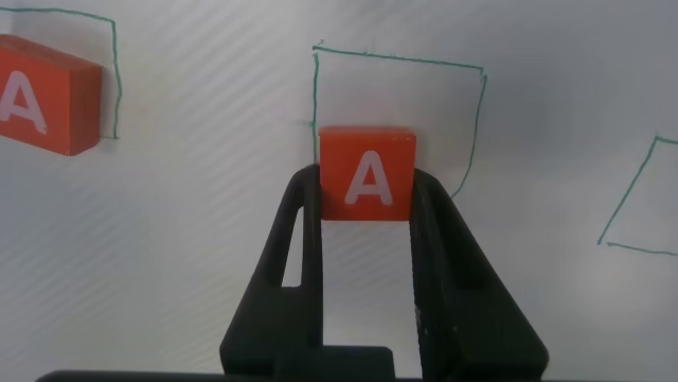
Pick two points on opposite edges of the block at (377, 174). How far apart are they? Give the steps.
True size ≈ 3.0 cm
Opposite edges: (320, 174), (413, 174)
Apparent size = 413 - 320 = 93 px
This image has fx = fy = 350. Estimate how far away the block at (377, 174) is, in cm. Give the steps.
Distance from the camera = focal length * true size / apparent size = 350 * 3.0 / 93 = 11.3 cm
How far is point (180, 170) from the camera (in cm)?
13.1
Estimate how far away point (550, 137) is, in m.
0.122
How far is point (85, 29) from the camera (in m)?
0.111
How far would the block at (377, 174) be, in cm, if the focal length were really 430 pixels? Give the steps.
Distance from the camera = focal length * true size / apparent size = 430 * 3.0 / 93 = 13.9 cm
